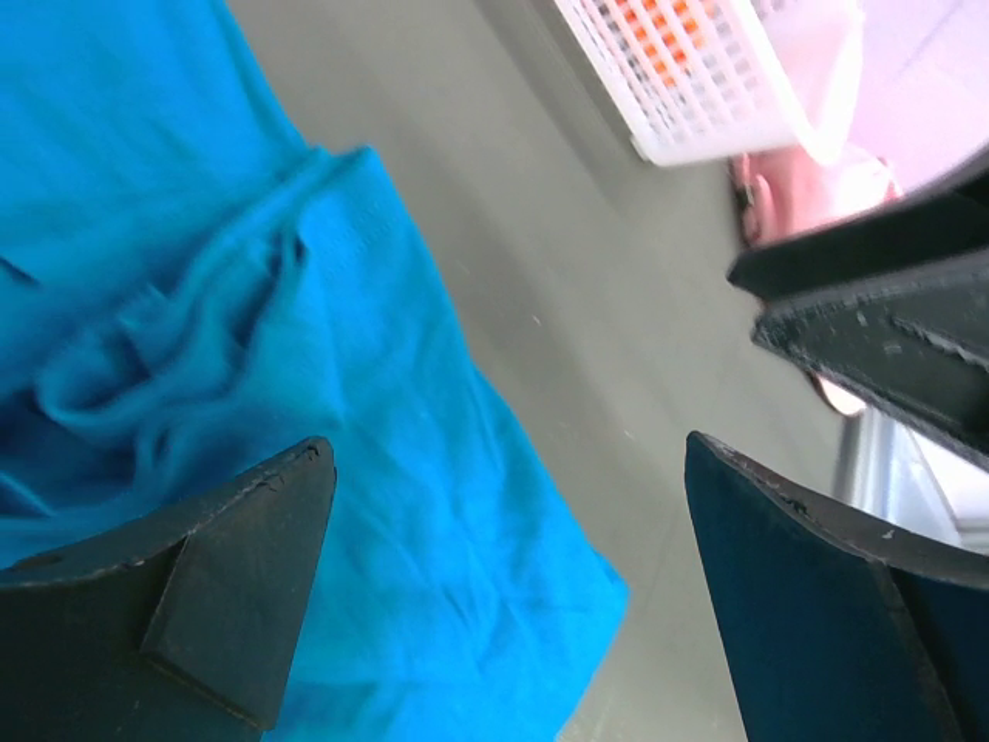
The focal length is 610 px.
Sideways, where's the fabric @ 221,292 compared to the fingertips? Measure in centimeters.
=> Left 7.1 centimetres.
distance from camera to the fabric @ 221,292? Measure in centimeters.
=> 14.9 centimetres.
